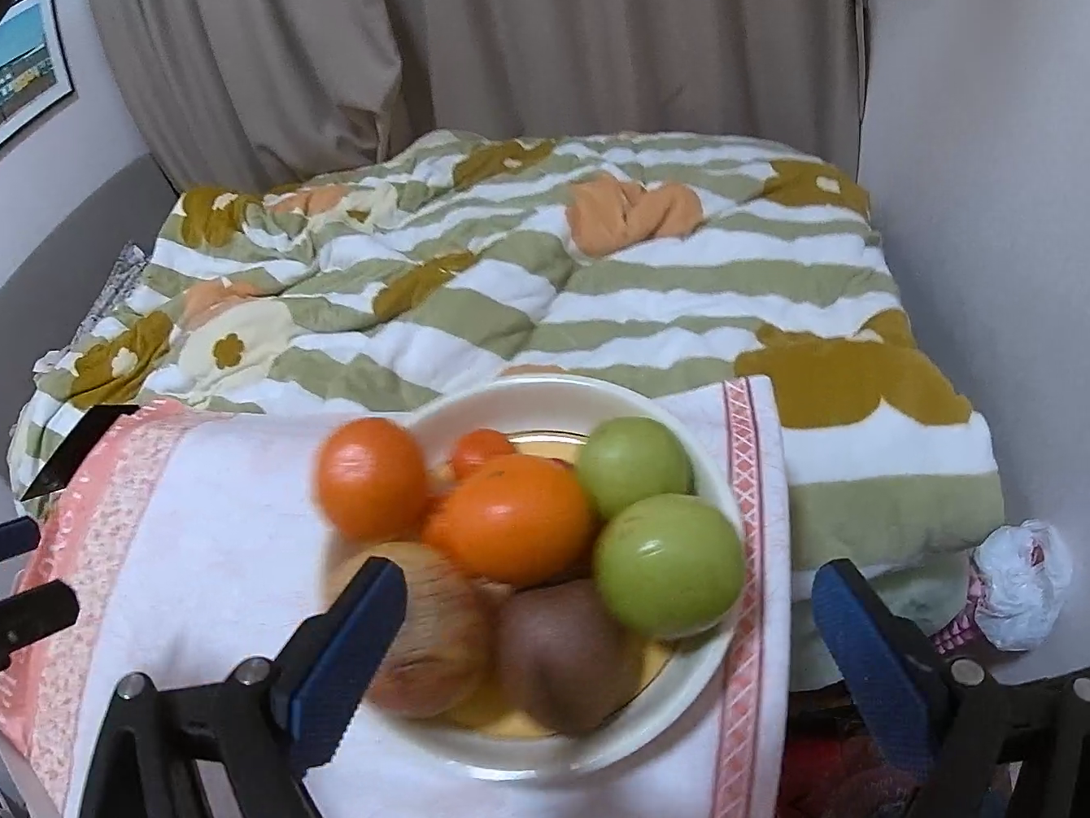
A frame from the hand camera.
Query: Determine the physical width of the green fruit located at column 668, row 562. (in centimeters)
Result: Roughly 5 cm.
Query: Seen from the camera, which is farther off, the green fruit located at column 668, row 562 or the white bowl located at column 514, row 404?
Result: The white bowl.
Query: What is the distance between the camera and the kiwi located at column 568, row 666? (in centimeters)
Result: Roughly 17 cm.
